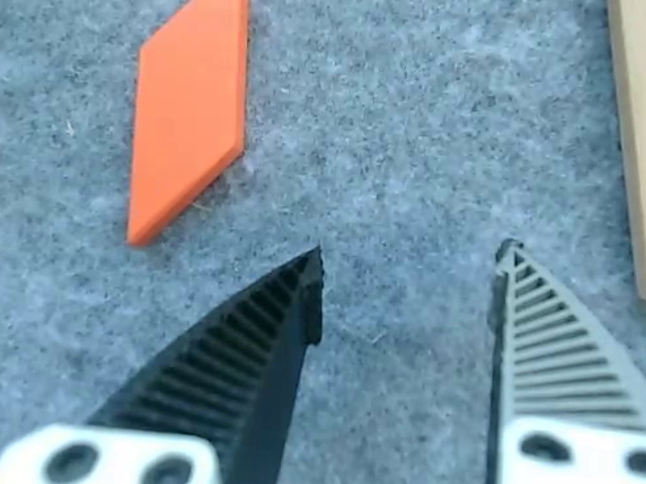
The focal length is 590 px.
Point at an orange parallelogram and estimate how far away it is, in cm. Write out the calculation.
Position in the image: (192, 63)
Edge pixels: (137, 98), (244, 105)
Size in the image = sqrt((244 - 137)^2 + (105 - 98)^2) = 107 px
Actual size: about 2.6 cm
Depth = focal length * actual size / size in the image = 590 * 2.6 / 107 = 14.3 cm
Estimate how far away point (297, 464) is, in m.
0.13
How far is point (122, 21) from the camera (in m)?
0.15
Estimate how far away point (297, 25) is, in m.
0.15
